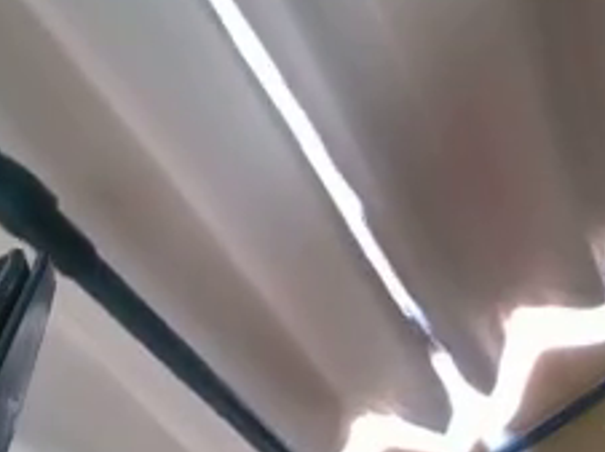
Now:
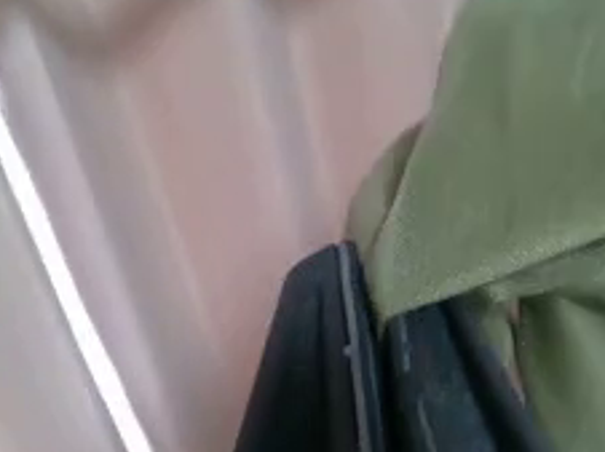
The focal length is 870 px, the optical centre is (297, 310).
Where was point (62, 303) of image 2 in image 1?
out of view
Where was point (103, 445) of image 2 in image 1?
[268, 140]
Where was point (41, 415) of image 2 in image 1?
[199, 115]
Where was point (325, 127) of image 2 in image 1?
out of view
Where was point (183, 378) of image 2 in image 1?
[346, 58]
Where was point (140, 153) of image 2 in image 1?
out of view
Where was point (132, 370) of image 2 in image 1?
[287, 54]
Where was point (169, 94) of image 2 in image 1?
out of view
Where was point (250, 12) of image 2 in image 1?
out of view
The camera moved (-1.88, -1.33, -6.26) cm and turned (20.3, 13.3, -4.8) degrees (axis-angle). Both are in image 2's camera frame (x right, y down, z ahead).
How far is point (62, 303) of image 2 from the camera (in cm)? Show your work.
In image 1: out of view, so can't triangulate
Estimated depth ≈ 68.3 cm
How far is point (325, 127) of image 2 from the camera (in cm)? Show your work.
In image 1: out of view, so can't triangulate
Estimated depth ≈ 73.4 cm
